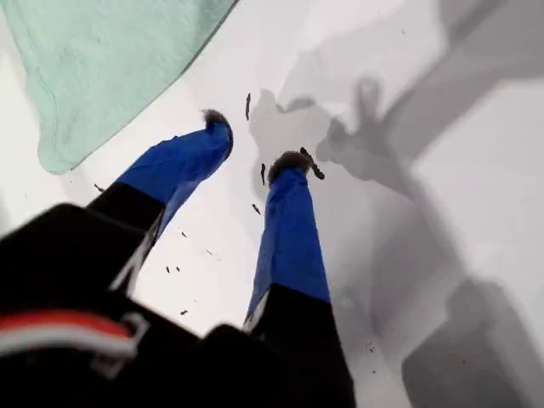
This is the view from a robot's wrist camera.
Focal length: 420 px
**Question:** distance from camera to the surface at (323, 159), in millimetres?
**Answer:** About 169 mm.

